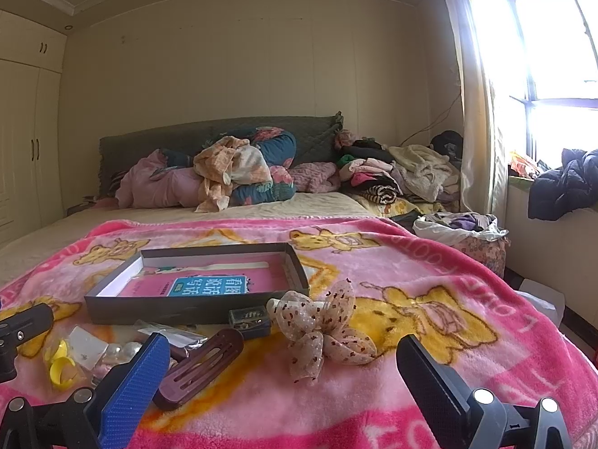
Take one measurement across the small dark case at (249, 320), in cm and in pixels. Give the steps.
Real span: about 3.5 cm
Opposite edges: (247, 308), (253, 338)
Span in the image = sqrt((253 - 247)^2 + (338 - 308)^2) = 31 px
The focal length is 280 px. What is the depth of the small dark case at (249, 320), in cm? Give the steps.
Depth = focal length * real span / span in the image = 280 * 3.5 / 31 = 31.6 cm
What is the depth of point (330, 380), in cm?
23.6
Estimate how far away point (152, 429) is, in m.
0.18
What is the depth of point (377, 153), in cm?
180.6
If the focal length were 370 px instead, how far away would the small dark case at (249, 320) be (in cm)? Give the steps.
Depth = focal length * real span / span in the image = 370 * 3.5 / 31 = 41.8 cm
